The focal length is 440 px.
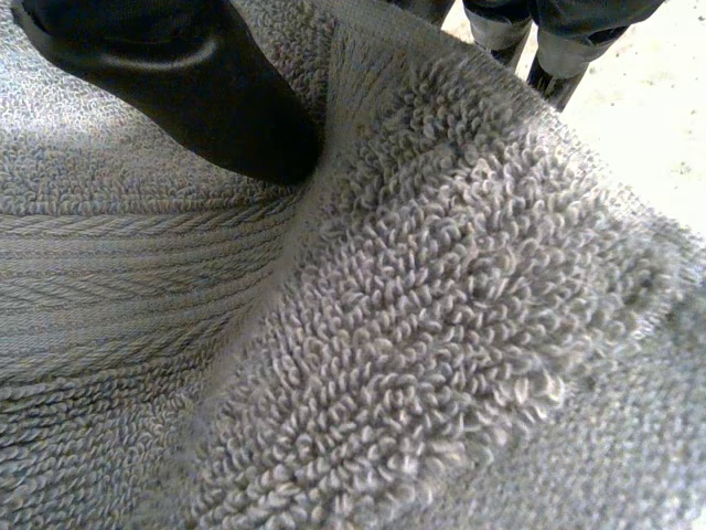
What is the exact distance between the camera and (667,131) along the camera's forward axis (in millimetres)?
466

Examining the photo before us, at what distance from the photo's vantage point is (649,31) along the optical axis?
467mm

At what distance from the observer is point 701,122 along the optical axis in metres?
0.452

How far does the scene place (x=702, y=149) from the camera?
45.4 centimetres

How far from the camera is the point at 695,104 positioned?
0.453m

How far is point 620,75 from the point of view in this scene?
0.482 metres

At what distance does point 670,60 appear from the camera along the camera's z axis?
0.460 meters

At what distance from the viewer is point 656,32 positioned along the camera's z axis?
46.4 centimetres

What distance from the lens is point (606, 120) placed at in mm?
493
